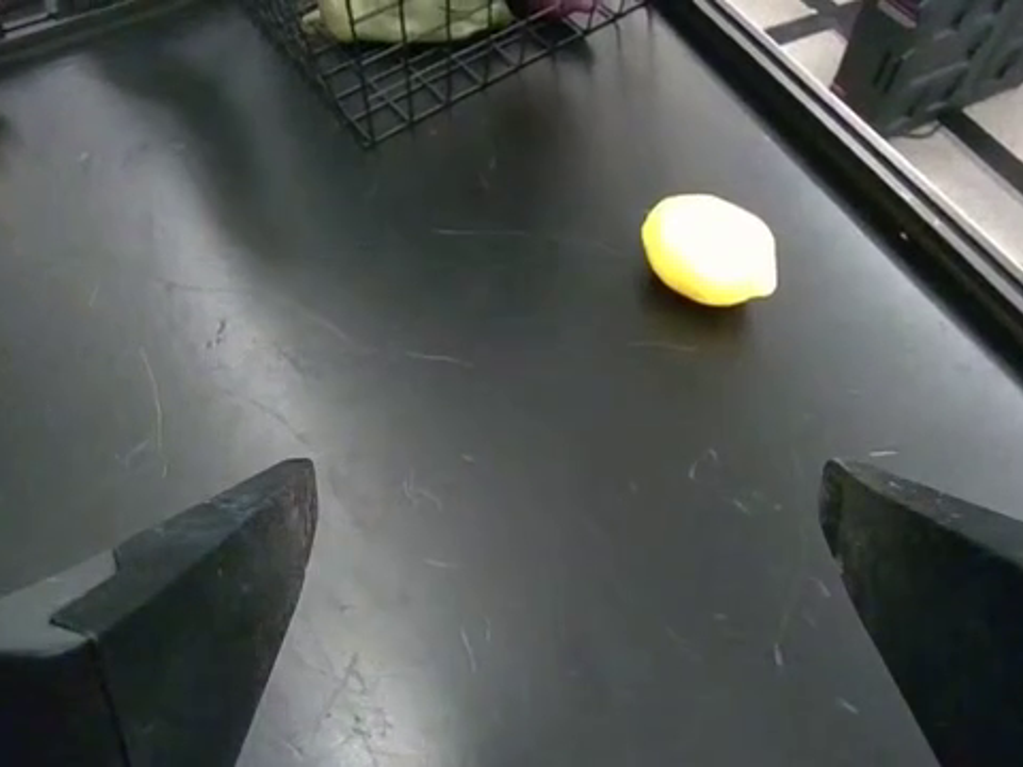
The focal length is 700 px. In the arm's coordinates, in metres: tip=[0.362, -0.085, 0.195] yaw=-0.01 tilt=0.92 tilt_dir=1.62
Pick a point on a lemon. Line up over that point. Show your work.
Lemon: pixel (706, 241)
Spot straight below the gripper: (586, 691)
Error right in the picture ≈ 0.065 m
Error up in the picture ≈ 0.193 m
Picture right, in the arm's axes = (cos(yaw), sin(yaw)) = (cos(-0.01), sin(-0.01)) = (1.000, -0.010)
Picture up, in the arm's axes = (-sin(yaw), cos(yaw)) = (0.010, 1.000)
Move = error right · picture right + error up · picture up = 0.065 · (1.000, -0.010) + 0.193 · (0.010, 1.000) = (0.067, 0.192) m
Target = tip + move = (0.362, -0.085) + (0.067, 0.192) = (0.429, 0.107) m
Length of the move = √(0.067² + 0.192²) = 0.203 m
Already lined up (within 0.02 m)? 0.203 ≥ 0.02, so no
